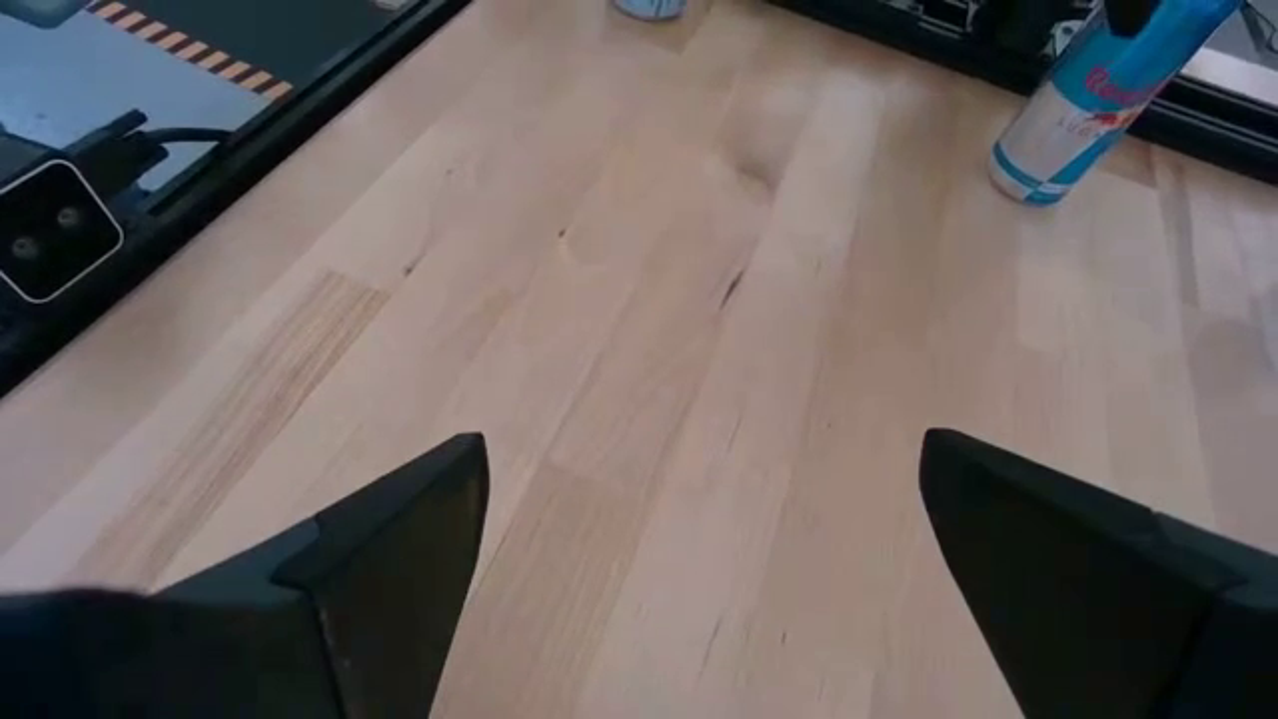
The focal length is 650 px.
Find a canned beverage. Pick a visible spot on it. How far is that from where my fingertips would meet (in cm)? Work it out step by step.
Where the fingertips would meet: pixel (699, 468), depth ≈ 10.9 cm
Canned beverage: pixel (1143, 36), depth ≈ 32.4 cm
Ahead = object depth − fingertip depth = 32.4 − 10.9 = 21.5 cm
Right of the fingertips ≈ 24.4 cm
Down from the fingertips ≈ -18.0 cm
Distance = √(ahead² + right² + down²) = √(21.5² + 24.4² + (-18.0)²) = 37.2 cm
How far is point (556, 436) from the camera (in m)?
0.257
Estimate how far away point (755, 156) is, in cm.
37.8
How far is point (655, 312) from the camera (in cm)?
30.1
